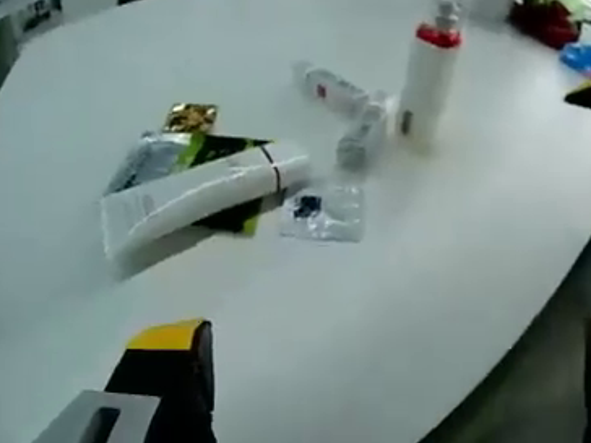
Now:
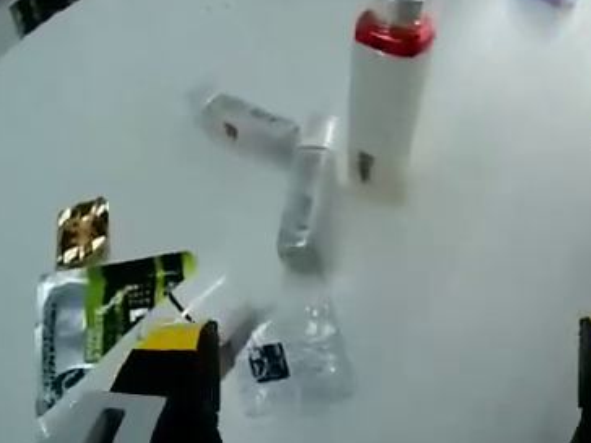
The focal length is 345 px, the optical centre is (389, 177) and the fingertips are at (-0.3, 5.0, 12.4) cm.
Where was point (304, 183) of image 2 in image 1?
[365, 120]
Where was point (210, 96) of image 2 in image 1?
[309, 69]
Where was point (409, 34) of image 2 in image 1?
[445, 36]
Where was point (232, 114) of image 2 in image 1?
[325, 80]
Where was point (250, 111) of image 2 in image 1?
[338, 81]
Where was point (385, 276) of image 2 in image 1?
[405, 187]
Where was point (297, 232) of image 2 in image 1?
[355, 138]
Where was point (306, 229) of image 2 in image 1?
[361, 138]
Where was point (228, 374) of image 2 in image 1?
[276, 207]
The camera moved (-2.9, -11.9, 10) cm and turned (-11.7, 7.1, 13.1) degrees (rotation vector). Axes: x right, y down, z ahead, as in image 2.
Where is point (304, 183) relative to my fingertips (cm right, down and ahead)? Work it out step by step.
Same point in image 1: (365, 120)
Lens distortion: small
Without the rotation = (365, 120) rotated by (11.7, -7.1, -13.1) degrees = (297, 55)
Disparity in y = 55 − 183 = -128 px
Pixels from centre = 55 − 177 = -122 px
Depth = (focal length × move down − pixels from centre × move ahead) / disparity = (345 × (-11.9) − (-122) × 10) / (-128) = (-4105.5 − (-1220)) / (-128) = -2885.5 / (-128) = 22.5 cm
Right of the camera = (x − centre x) × depth / focal length = (304 − 389) × 22.5 / 345 = -5.5 cm
Down from the camera = (y − centre y) × depth / focal length = (183 − 177) × 22.5 / 345 = 0.4 cm
Offset = (right, down, depth) − fingertips = (-5.5, 0.4, 22.5) − (-0.3, 5.0, 12.4) = (-5.2, -4.6, 10.1) cm
Between the fingers? no
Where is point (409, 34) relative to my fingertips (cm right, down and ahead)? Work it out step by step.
Same point in image 1: (445, 36)
Lens distortion: too large to triangulate
Depth ≈ 15.9 cm
Right of the camera ≈ 1.0 cm
Down from the camera ≈ -7.0 cm
Offset = (right, down, depth) − fingertips = (1.0, -7.0, 15.9) − (-0.3, 5.0, 12.4) = (1.3, -12.0, 3.5) cm
Between the fingers? no
